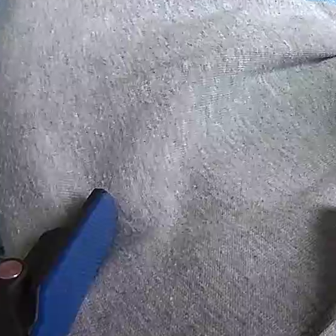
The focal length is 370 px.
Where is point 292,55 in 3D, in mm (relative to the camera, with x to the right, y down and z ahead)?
(64, -58, 178)

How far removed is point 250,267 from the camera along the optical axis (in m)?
0.113

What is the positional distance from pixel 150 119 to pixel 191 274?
6.4cm

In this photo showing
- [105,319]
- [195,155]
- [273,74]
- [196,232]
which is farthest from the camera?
[273,74]

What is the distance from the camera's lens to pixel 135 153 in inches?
5.45

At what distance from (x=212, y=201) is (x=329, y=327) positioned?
0.060 metres

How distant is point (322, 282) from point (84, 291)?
0.242 ft

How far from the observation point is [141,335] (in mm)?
99

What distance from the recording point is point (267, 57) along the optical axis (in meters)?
0.174

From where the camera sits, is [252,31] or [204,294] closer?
[204,294]

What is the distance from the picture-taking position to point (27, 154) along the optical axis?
5.28 inches

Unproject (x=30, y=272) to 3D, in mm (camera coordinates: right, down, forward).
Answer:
(-34, 27, 84)

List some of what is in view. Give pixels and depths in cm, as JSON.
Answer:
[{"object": "grey pants", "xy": [181, 107], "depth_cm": 15.2}]

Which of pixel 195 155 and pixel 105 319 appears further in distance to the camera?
pixel 195 155

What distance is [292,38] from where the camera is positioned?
181 mm

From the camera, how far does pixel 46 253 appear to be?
91 mm

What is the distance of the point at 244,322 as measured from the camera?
10.2cm

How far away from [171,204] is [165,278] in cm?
2.8
